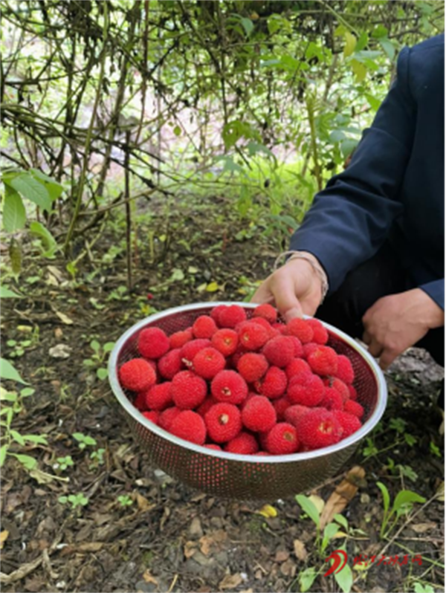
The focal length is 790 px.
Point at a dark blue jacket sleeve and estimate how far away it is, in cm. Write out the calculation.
Pixel: (364, 189)
Endpoints: (331, 289), (409, 50)
Apparent span = sqrt((409 - 331)^2 + (289 - 50)^2) = 251 px
Actual span: about 30.8 cm
Distance from the camera = focal length * actual span / apparent span = 790 * 30.8 / 251 = 96.9 cm
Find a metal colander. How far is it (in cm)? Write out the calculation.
Pixel: (232, 465)
Endpoints: (123, 407), (359, 441)
Apparent span = sqrt((359 - 123)^2 + (441 - 407)^2) = 238 px
Actual span: about 21.1 cm
Distance from the camera = focal length * actual span / apparent span = 790 * 21.1 / 238 = 70.0 cm
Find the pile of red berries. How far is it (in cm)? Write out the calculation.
Pixel: (246, 383)
Endpoints: (121, 367), (355, 396)
Apparent span = sqrt((355 - 121)^2 + (396 - 367)^2) = 236 px
Actual span: about 21.9 cm
Distance from the camera = focal length * actual span / apparent span = 790 * 21.9 / 236 = 73.3 cm
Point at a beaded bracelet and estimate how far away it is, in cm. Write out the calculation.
Pixel: (313, 265)
Endpoints: (285, 251), (329, 285)
Apparent span = sqrt((329 - 285)^2 + (285 - 251)^2) = 56 px
Actual span: about 6.4 cm
Distance from the camera = focal length * actual span / apparent span = 790 * 6.4 / 56 = 90.3 cm
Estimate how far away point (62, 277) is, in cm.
130.2
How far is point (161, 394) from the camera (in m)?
0.736
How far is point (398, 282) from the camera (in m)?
1.053
